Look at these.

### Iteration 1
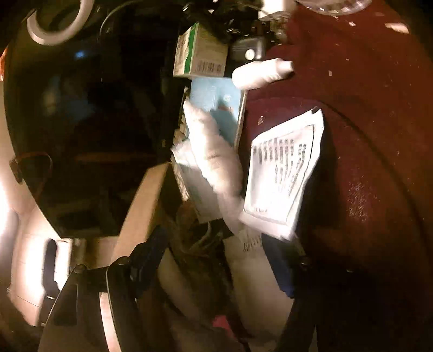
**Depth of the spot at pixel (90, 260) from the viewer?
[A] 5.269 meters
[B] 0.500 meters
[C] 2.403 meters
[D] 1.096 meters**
D


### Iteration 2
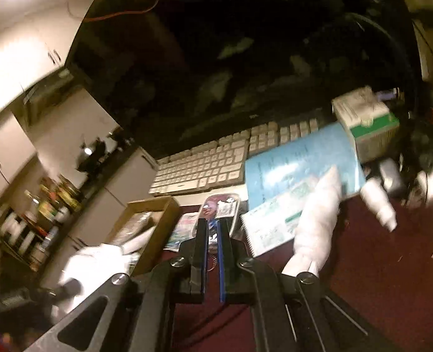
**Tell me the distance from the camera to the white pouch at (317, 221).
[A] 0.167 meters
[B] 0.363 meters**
A

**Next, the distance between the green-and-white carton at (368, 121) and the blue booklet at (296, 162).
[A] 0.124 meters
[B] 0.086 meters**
A

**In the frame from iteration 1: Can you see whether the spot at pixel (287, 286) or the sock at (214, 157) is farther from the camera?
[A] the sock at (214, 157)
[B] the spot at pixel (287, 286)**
A


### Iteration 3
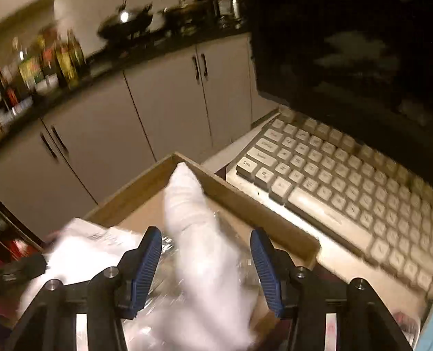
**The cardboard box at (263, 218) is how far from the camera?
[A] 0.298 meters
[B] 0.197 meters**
B

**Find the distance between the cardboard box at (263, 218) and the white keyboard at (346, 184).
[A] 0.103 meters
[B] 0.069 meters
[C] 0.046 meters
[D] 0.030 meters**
A

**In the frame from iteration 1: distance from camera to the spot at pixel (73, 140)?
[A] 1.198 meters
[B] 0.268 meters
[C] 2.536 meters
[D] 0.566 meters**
B


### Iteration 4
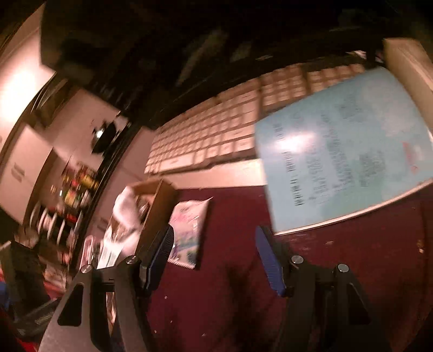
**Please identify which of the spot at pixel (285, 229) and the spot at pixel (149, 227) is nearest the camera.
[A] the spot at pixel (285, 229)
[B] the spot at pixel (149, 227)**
A

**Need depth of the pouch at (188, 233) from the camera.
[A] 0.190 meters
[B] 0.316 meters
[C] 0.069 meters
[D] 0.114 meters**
A

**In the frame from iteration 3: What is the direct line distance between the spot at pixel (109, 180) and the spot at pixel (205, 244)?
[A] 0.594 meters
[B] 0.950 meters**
B

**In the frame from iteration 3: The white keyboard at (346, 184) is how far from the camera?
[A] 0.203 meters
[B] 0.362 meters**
A

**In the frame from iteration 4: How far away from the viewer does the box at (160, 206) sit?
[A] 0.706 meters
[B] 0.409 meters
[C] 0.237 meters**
C

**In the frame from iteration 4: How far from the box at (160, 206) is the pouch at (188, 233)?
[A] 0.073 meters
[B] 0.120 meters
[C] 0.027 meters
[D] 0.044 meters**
A

